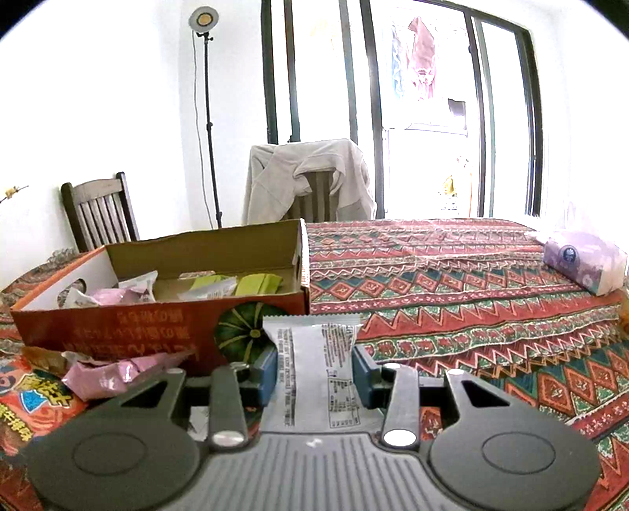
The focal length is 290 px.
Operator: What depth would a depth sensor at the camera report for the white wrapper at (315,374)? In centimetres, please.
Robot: 12.1 cm
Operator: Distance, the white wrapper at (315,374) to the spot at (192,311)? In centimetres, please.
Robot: 10.8 cm
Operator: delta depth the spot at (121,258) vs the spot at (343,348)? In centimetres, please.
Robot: 26.2 cm
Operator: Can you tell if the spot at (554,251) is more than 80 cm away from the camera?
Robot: no
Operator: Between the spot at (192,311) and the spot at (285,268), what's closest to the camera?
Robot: the spot at (192,311)
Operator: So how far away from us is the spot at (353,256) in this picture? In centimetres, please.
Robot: 44.8 cm
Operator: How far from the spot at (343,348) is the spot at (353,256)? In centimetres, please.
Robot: 33.0 cm
